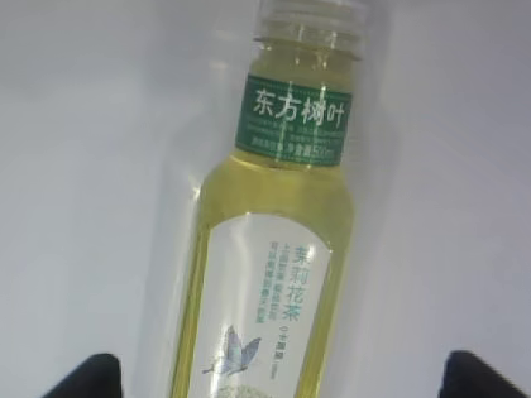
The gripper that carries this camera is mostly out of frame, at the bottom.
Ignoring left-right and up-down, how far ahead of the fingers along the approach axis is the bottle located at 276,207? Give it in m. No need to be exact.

0.10 m in the pointing direction.

